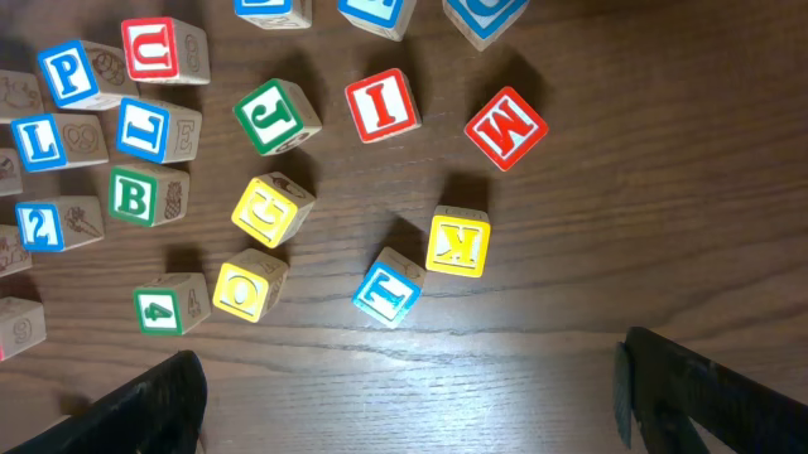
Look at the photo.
1. How far ahead of the fingertips is the yellow cube located at (275, 203), measured along the gripper's pointing direction (millimetres)?
135 millimetres
2. The yellow cube located at (275, 203) sits on which side of the fingers, left or right?
left
